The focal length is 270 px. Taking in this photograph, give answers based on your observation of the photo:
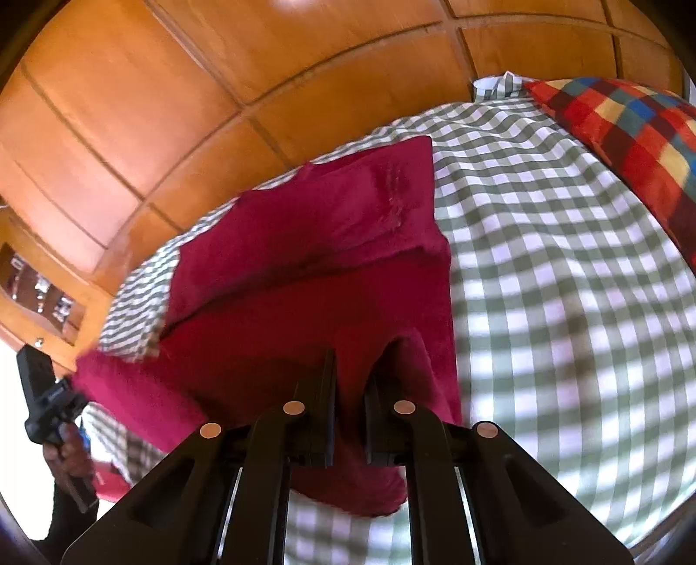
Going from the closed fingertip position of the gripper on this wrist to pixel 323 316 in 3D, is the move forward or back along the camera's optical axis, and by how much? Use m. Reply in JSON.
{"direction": "forward", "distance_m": 0.095}

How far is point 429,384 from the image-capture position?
110 millimetres

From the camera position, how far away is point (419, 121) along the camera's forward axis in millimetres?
321

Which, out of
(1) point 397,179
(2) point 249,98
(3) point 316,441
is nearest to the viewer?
(3) point 316,441

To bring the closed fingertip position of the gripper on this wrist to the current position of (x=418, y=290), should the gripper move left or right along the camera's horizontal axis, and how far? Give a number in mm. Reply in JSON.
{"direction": "right", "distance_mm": 52}

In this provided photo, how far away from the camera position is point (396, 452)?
0.06 meters

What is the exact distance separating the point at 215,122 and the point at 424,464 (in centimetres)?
57.3

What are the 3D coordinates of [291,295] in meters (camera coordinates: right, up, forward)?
(-0.054, -0.005, 0.254)

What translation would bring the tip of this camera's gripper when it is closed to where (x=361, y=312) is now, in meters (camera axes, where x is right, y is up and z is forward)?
(0.009, 0.019, 0.080)

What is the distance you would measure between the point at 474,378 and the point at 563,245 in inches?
5.03

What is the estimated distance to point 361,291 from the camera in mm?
220

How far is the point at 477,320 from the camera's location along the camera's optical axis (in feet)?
0.56

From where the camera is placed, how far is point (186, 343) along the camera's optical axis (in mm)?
302

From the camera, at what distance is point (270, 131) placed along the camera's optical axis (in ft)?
1.41

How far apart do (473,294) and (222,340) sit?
0.25 metres

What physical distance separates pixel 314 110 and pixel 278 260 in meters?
0.31

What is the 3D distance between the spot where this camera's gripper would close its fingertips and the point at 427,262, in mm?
116

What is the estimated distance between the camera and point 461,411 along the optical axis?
0.14m

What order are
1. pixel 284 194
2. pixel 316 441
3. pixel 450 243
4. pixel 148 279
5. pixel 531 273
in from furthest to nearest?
1. pixel 148 279
2. pixel 284 194
3. pixel 450 243
4. pixel 531 273
5. pixel 316 441

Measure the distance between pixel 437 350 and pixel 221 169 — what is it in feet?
1.81

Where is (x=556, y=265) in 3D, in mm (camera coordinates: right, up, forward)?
(151, 18, 152)

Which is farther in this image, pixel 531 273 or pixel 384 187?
pixel 384 187

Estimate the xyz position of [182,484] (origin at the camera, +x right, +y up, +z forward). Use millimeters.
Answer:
(-45, -54, 49)

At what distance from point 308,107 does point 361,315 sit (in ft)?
1.30

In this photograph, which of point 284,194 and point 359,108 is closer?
point 284,194

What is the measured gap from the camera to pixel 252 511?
0.132 feet
